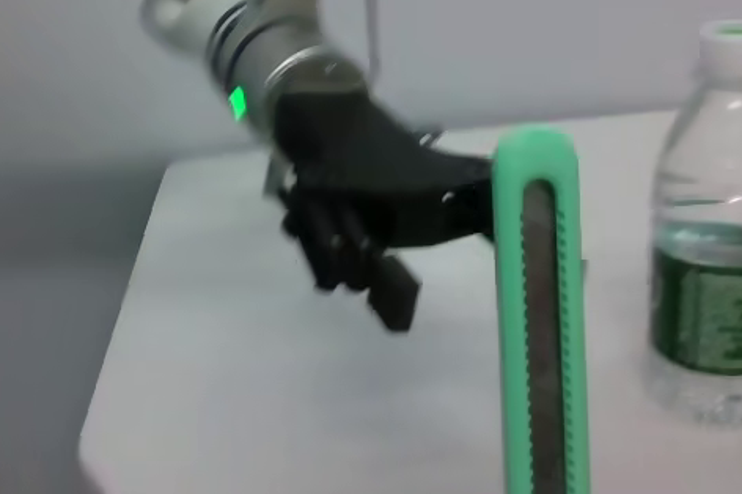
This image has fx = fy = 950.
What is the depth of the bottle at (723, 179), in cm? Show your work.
Actual size: about 18.2 cm
Edges: (719, 424), (727, 21)
Size in pixels = sqrt((727 - 719)^2 + (424 - 21)^2) = 403 px
Depth = focal length * actual size / size in pixels = 950 * 18.2 / 403 = 42.9 cm
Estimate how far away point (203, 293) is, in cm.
60.3
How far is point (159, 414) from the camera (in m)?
0.487
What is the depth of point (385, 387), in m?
0.490
